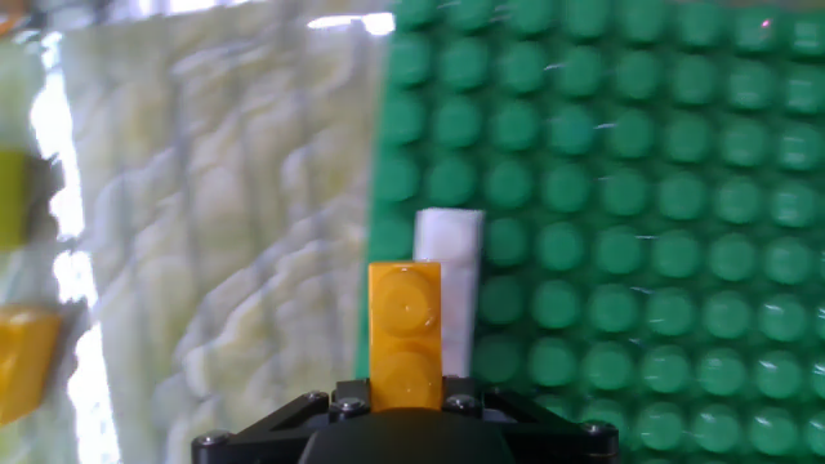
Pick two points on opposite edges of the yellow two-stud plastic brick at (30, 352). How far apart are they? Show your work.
True span ≈ 6.7 cm
Edge pixels: (30, 308), (30, 411)
Span in pixels = 411 − 308 = 103 px
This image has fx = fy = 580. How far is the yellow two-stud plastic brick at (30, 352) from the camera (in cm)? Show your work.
Depth = focal length × true span / span in pixels = 580 × 6.7 / 103 = 37.7 cm
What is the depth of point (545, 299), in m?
0.315
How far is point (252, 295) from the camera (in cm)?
37.5
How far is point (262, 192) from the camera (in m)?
0.374
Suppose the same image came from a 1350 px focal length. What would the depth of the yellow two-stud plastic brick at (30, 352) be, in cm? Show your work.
Depth = focal length × true span / span in pixels = 1350 × 6.7 / 103 = 87.8 cm
